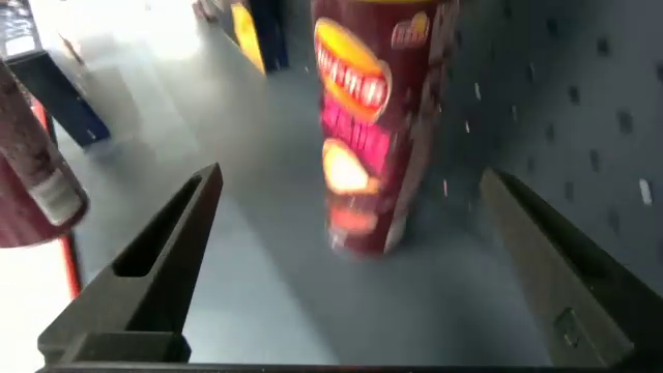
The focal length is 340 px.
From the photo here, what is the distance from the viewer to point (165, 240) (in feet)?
0.291

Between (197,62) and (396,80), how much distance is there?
444mm

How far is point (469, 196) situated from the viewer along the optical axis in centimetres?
28.2

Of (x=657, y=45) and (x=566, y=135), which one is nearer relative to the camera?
(x=657, y=45)

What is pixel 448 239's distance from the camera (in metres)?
0.306

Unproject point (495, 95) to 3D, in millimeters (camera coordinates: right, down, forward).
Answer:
(109, -57, 220)

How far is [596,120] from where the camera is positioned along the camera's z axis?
0.581 feet

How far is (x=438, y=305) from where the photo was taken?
270 mm

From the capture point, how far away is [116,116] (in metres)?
0.430

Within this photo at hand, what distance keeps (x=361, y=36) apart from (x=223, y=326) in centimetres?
23.2

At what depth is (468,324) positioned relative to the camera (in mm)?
259

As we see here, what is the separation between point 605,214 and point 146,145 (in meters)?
0.427

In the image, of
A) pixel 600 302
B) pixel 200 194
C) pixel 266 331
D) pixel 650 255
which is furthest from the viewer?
pixel 266 331

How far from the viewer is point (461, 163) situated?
0.273 meters

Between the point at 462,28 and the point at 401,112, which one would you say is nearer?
the point at 401,112

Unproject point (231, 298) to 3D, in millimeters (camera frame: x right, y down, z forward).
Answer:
(-79, 94, 278)

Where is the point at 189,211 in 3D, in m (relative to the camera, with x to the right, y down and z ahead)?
(-0.038, 0.008, 0.094)

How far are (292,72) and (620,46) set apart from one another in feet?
1.217

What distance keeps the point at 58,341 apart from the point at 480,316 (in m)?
0.273

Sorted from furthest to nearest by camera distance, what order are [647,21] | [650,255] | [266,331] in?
[266,331], [650,255], [647,21]

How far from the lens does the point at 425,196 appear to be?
0.330 meters

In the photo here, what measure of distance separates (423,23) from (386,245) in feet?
0.584

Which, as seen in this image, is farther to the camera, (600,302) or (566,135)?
(566,135)
